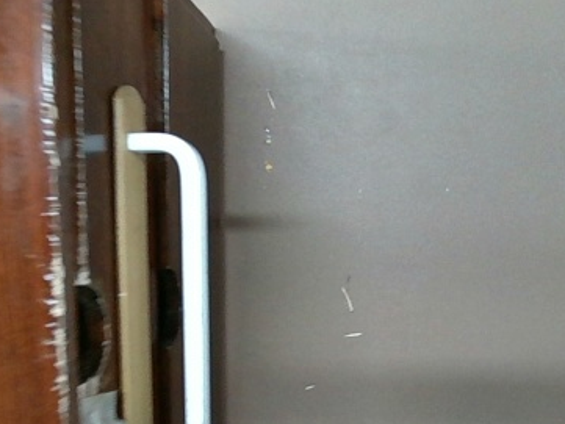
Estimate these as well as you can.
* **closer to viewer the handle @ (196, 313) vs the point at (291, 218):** handle @ (196, 313)
